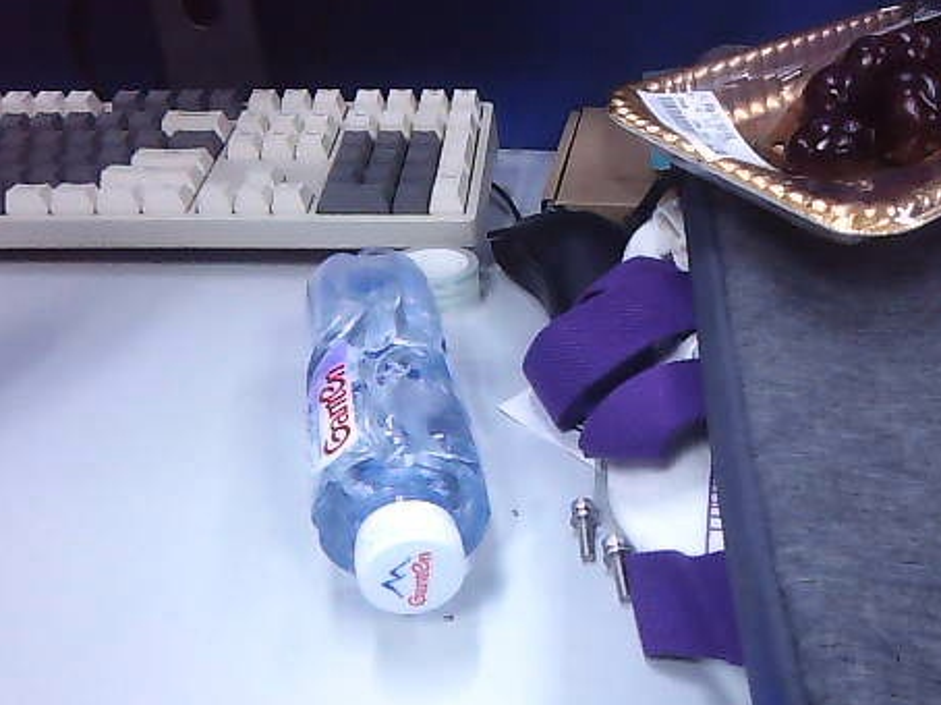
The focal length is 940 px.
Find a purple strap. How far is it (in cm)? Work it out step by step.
Location: (680, 591)
Edge pixels: (676, 552), (692, 657)
Span in pixels = √((692 - 676)² + (657 - 552)²) = 106 px
Real span ≈ 3.1 cm
Distance from the camera = focal length × real span / span in pixels = 940 × 3.1 / 106 = 27.5 cm
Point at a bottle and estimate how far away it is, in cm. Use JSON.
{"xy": [401, 511], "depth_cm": 26.6}
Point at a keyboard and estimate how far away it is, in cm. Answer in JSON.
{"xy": [326, 168], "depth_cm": 52.0}
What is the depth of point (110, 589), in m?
0.311
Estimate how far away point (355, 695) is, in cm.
27.4
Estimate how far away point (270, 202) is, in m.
0.498
